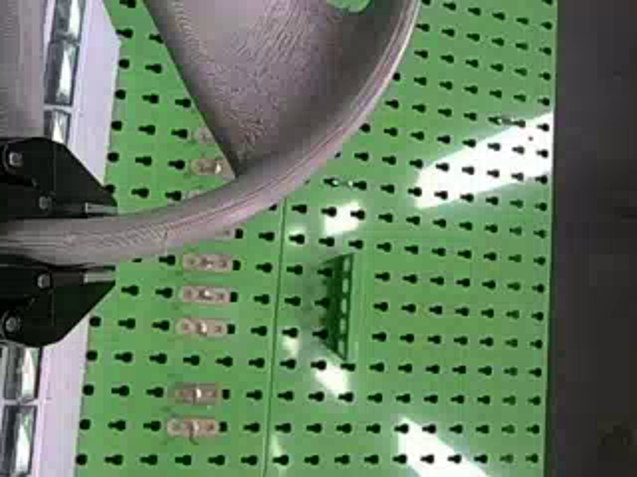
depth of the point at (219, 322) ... 653 millimeters
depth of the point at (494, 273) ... 775 millimeters
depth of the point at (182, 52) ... 151 millimeters
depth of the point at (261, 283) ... 674 millimeters
